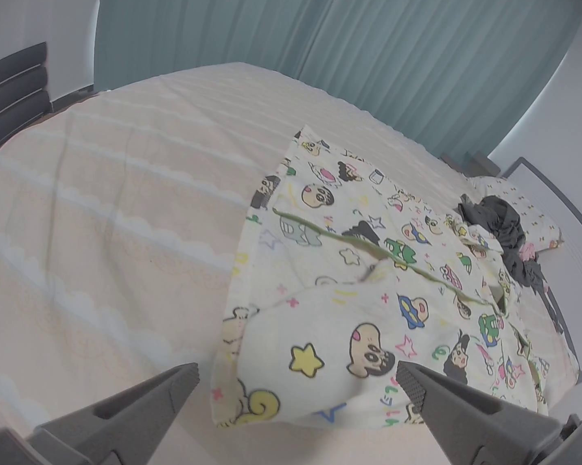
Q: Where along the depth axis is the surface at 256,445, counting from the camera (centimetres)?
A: around 7.7 centimeters
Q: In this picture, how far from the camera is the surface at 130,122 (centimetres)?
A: around 25.6 centimeters
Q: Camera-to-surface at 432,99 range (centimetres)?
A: around 120.8 centimeters
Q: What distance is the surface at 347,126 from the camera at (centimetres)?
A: around 62.8 centimeters
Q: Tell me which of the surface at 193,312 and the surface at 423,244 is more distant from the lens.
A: the surface at 423,244
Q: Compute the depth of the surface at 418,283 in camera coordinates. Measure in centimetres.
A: around 20.9 centimeters
